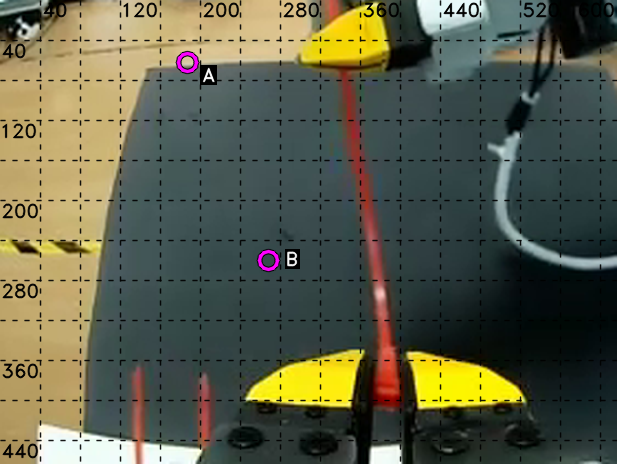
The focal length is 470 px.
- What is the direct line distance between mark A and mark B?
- 151 centimeters or so.
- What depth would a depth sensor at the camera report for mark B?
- 45 centimeters from the camera.
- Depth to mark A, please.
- I'd estimate 173 centimeters.
